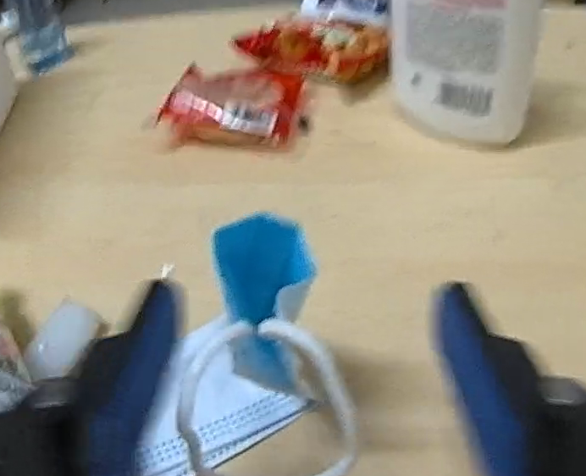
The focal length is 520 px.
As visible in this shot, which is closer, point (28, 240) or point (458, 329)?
point (458, 329)

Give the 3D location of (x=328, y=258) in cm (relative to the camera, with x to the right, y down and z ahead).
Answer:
(1.5, 0.9, 22.1)

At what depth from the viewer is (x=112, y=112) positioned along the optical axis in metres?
0.318

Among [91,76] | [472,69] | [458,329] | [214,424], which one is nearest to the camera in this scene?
[458,329]

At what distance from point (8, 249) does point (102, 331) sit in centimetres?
8.3

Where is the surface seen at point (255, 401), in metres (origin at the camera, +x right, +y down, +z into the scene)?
(-0.013, 0.058, 0.177)

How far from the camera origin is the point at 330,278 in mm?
214

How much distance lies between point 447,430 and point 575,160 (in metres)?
0.162

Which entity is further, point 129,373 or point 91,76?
point 91,76

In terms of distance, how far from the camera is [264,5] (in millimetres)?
2140

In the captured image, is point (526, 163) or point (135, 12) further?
point (135, 12)

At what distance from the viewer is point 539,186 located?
234 millimetres

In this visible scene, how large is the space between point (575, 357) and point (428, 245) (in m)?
0.080

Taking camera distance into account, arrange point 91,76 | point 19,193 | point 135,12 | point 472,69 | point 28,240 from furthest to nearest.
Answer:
point 135,12
point 91,76
point 19,193
point 28,240
point 472,69

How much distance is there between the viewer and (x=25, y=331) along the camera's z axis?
207 mm

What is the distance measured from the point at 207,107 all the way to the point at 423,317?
15.7cm

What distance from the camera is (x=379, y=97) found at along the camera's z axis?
29.7 centimetres

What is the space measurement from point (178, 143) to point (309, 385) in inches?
6.53

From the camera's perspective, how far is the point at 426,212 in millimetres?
232

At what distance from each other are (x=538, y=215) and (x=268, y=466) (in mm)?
160

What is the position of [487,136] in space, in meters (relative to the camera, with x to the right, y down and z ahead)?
(0.099, -0.049, 0.247)

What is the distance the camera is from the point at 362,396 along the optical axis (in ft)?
0.580

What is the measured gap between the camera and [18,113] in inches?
13.17
